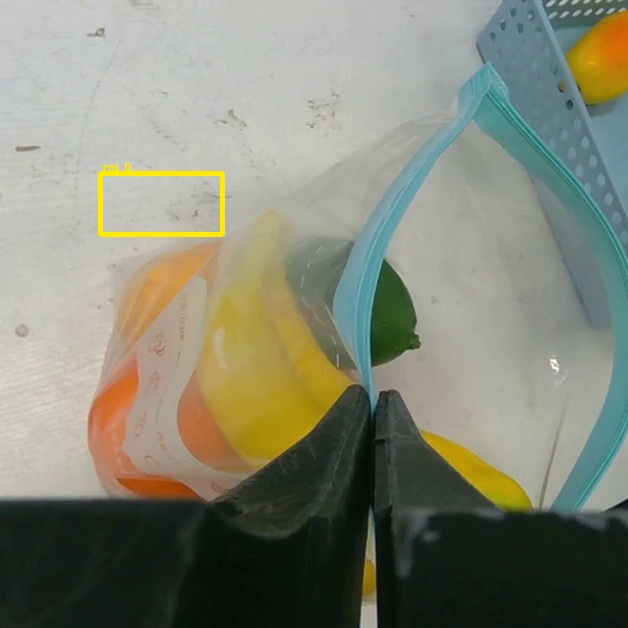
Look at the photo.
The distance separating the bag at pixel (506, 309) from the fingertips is 32.5 centimeters.
